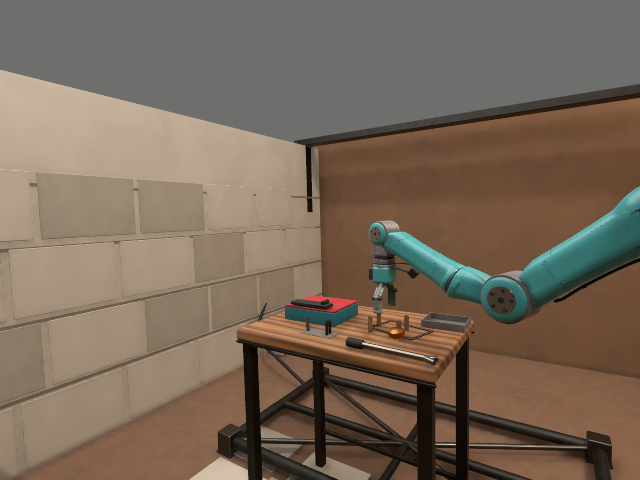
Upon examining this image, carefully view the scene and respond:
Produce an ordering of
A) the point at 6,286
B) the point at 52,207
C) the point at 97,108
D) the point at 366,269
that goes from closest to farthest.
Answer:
the point at 6,286 < the point at 52,207 < the point at 97,108 < the point at 366,269

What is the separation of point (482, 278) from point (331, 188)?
297.0cm

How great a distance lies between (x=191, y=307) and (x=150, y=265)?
1.396ft

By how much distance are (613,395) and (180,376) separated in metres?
2.759

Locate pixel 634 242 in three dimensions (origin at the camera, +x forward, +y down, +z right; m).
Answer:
(0.617, 0.004, 0.528)

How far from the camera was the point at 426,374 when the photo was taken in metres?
0.926

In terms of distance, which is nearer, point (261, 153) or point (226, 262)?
point (226, 262)

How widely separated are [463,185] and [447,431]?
1900mm

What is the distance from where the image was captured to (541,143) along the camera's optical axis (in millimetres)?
2727

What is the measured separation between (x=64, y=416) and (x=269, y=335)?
1.412m

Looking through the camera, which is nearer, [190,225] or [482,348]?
[190,225]

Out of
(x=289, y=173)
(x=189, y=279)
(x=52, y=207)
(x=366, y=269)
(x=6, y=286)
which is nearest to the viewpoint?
(x=6, y=286)

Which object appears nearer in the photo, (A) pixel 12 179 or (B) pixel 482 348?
(A) pixel 12 179

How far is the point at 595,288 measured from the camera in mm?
2611

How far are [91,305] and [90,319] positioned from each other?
0.241 feet

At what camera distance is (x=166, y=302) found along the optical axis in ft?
7.627

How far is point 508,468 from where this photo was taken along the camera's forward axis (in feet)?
5.483

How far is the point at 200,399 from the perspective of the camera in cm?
238.1

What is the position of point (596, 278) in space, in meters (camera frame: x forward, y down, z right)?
(0.704, 0.074, 0.530)

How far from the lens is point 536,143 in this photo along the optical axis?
2.745 m

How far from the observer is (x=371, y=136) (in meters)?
3.224

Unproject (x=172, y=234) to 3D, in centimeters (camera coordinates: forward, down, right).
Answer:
(235.9, -3.5, -94.8)

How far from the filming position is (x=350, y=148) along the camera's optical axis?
11.789ft
